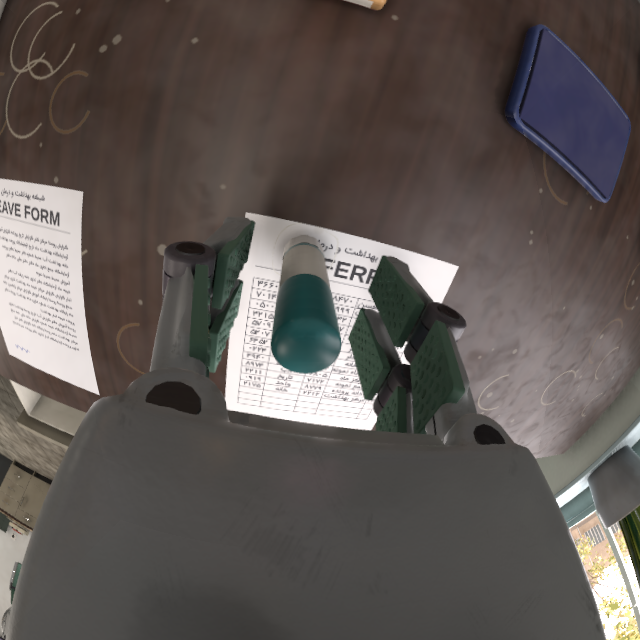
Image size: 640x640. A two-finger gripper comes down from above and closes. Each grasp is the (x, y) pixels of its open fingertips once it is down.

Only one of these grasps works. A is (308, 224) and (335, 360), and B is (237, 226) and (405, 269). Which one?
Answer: A

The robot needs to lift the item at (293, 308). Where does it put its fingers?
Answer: [[249, 305], [358, 303]]

